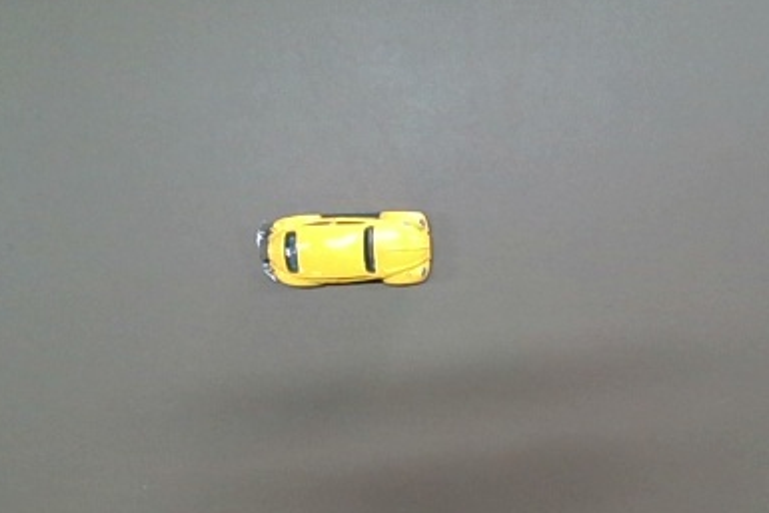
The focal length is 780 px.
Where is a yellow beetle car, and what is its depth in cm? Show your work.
Location: (306, 248)
Endpoints: (343, 215), (344, 283)
Apparent span = √((344 - 343)² + (283 - 215)²) = 68 px
Actual span ≈ 4.3 cm
Distance from the camera = focal length × actual span / apparent span = 780 × 4.3 / 68 = 49.3 cm
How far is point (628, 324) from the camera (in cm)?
52.8
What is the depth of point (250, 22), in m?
0.498
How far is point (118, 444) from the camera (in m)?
0.543
